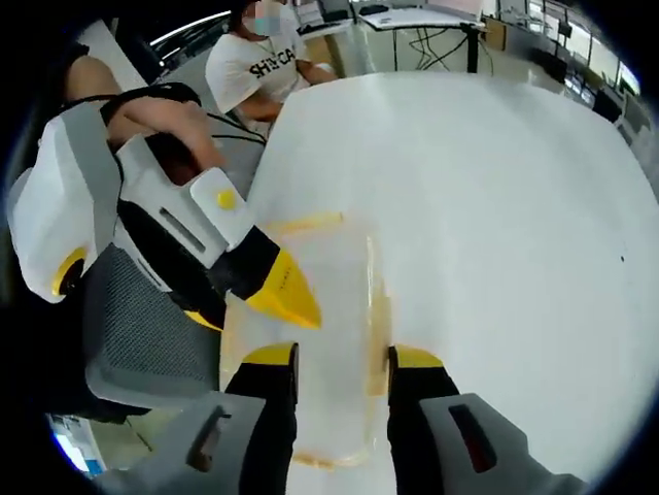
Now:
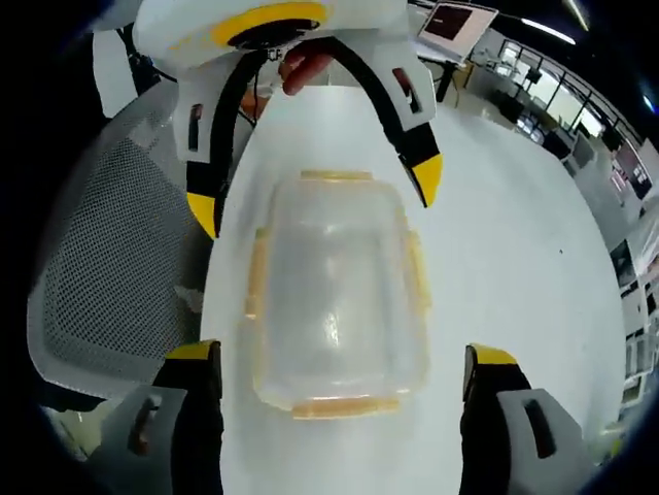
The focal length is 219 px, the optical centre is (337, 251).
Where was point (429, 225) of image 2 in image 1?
[448, 247]
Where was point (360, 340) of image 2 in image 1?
[347, 383]
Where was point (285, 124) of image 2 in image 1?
[294, 137]
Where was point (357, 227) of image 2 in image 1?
[357, 259]
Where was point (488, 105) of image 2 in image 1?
[533, 67]
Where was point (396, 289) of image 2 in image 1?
[393, 333]
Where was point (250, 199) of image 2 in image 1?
hidden
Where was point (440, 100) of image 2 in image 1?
[473, 70]
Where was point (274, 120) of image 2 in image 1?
[284, 134]
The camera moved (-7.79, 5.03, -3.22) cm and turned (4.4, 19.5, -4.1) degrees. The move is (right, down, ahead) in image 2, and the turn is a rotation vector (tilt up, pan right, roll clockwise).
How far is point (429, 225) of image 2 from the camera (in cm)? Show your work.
In image 1: (448, 247)
Lens distortion: too large to triangulate
Depth ≈ 25.6 cm
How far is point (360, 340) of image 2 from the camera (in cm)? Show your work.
In image 1: (347, 383)
Lens distortion: too large to triangulate
Depth ≈ 18.7 cm
